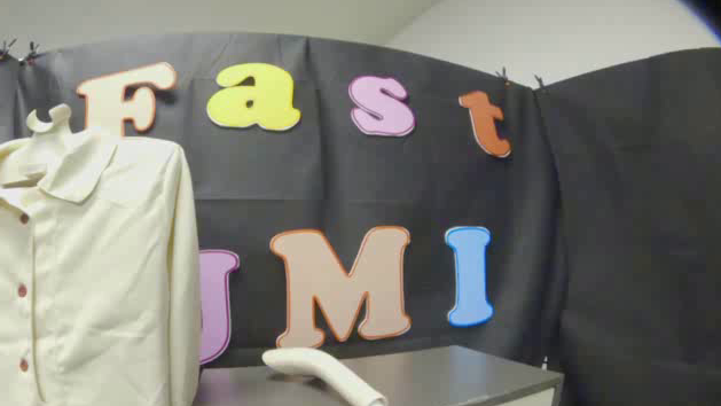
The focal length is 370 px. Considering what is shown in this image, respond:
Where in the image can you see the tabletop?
(448, 387)

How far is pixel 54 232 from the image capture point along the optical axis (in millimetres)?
291

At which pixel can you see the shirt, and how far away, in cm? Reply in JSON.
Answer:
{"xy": [60, 318], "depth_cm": 26.4}

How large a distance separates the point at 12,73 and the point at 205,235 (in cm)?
80.6

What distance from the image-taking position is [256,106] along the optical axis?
0.833 meters

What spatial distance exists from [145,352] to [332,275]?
0.545 m

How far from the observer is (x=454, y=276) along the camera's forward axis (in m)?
0.937

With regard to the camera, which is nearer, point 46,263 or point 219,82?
point 46,263

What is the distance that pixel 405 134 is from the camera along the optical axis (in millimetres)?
976

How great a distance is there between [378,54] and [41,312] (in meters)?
1.078

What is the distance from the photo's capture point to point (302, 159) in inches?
33.32

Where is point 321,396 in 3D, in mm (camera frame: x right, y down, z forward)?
(-44, 299, 438)

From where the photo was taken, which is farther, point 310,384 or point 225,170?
point 225,170

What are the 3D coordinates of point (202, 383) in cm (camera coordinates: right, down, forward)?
(-24.7, 32.5, 48.1)

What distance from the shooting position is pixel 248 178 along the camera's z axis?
78.8 cm

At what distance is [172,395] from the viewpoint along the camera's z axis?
29.7cm

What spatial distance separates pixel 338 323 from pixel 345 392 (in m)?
0.396

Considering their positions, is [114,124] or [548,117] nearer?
[114,124]

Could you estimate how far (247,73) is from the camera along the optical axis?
851 millimetres
